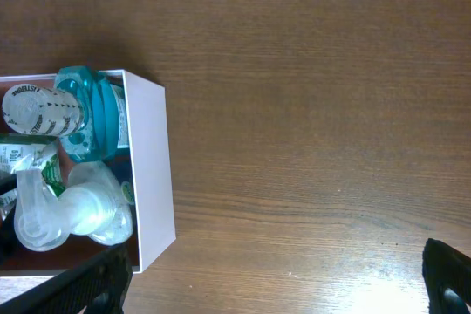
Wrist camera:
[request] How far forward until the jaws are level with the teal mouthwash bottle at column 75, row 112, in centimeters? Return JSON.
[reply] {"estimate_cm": 12.2}
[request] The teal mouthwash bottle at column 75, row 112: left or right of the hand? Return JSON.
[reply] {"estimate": "left"}
